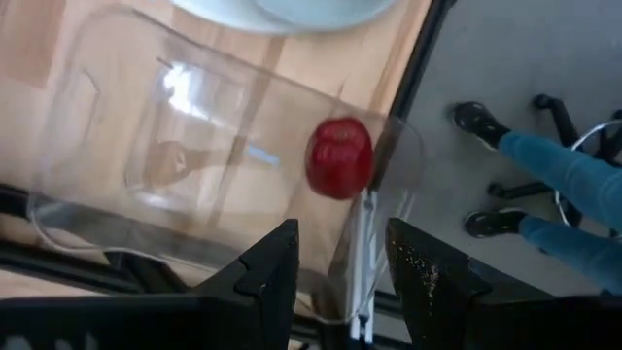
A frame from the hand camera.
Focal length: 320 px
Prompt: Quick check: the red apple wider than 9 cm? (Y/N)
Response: N.

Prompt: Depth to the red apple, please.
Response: About 26.5 cm.

